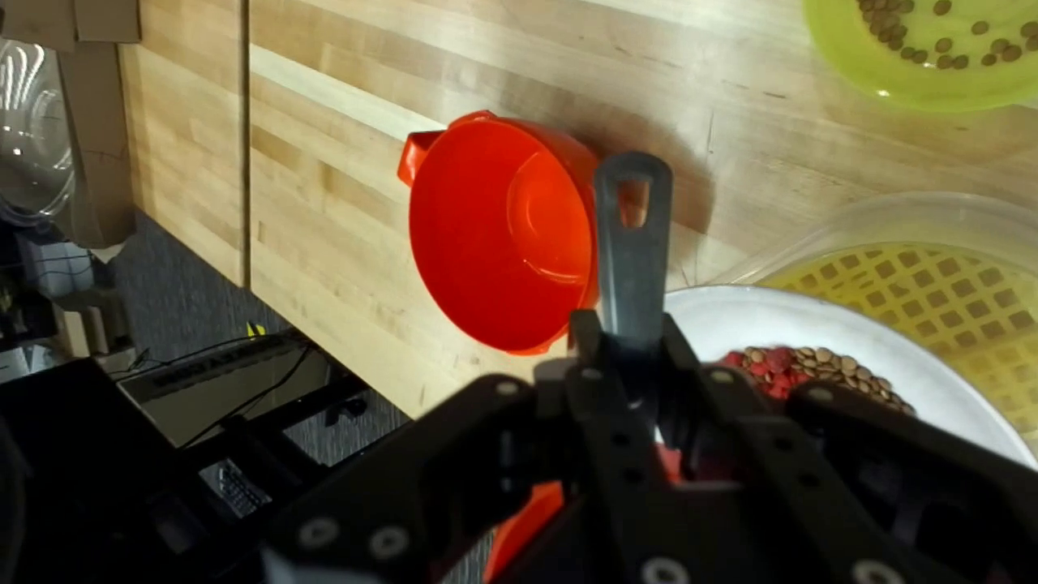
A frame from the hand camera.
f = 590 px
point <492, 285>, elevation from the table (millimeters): 40
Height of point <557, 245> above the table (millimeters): 0
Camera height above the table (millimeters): 336
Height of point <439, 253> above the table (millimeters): 63
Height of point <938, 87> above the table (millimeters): 17
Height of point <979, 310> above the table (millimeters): 21
